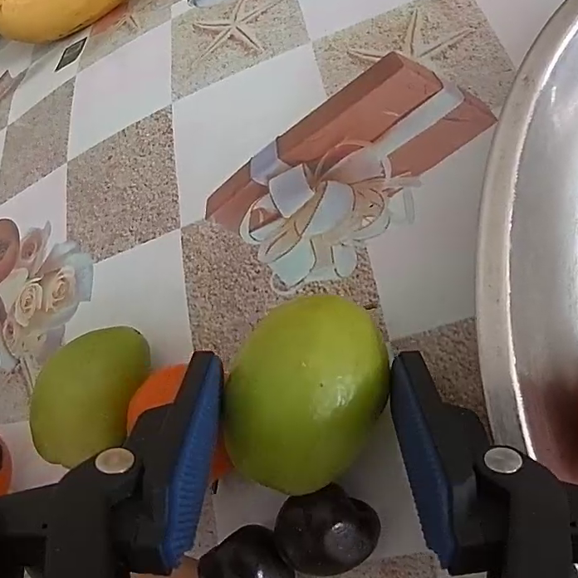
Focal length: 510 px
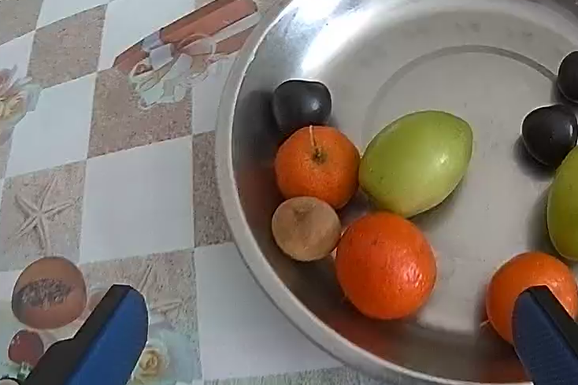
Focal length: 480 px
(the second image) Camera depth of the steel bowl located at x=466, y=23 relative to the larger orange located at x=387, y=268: farther.
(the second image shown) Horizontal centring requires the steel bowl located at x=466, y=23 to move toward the left.
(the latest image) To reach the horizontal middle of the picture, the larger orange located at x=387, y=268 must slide left.
